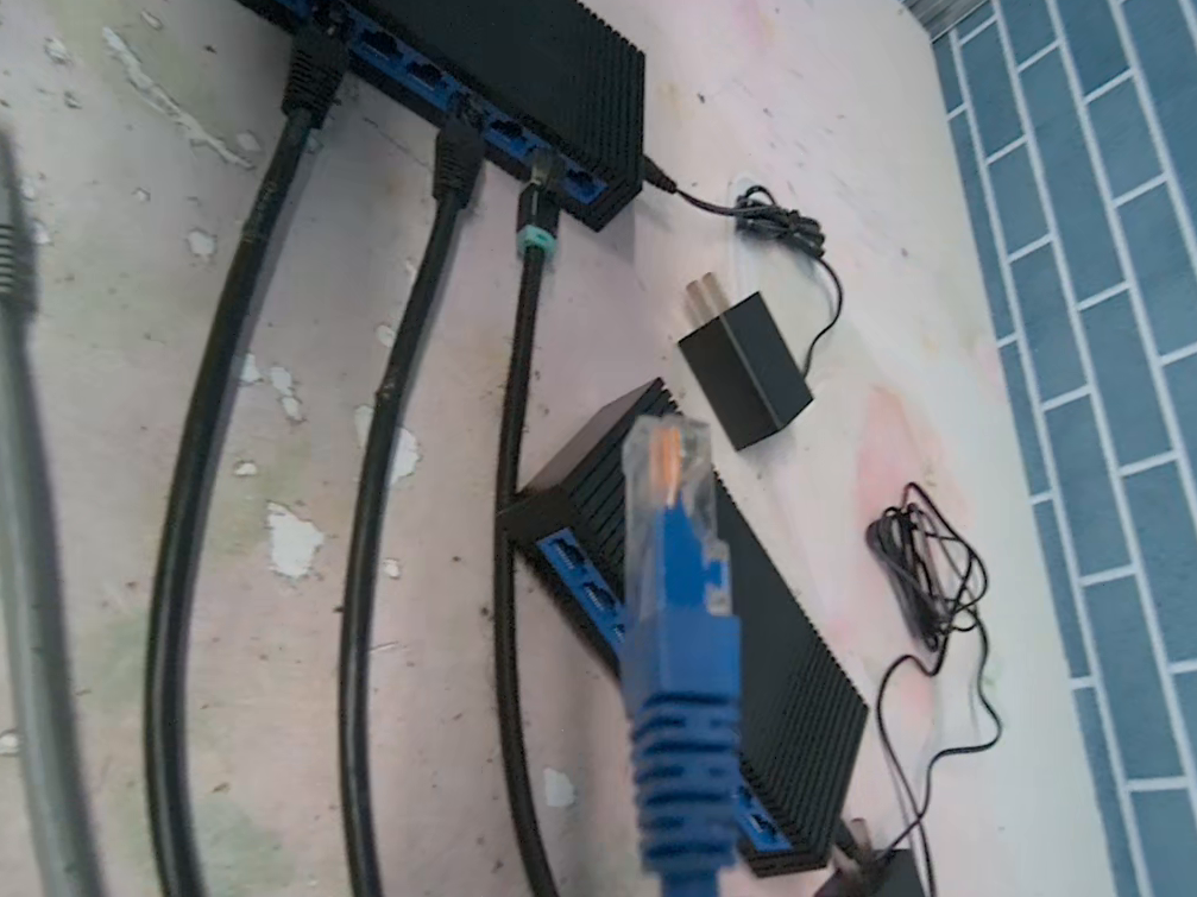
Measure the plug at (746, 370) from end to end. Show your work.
Actual span ≈ 6.6 cm
Opposite edges: (699, 281), (778, 430)
Apparent span = √((778 − 699)² + (430 − 281)²) = 169 px
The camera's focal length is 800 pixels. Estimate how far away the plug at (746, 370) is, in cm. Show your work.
Distance from the camera = focal length × actual span ÷ apparent span = 800 × 6.6 ÷ 169 = 31.2 cm
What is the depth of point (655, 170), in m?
0.318
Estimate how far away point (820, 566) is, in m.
0.353
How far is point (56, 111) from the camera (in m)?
0.183
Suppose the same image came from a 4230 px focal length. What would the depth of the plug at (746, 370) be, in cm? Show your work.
Distance from the camera = focal length × actual span ÷ apparent span = 4230 × 6.6 ÷ 169 = 165.2 cm
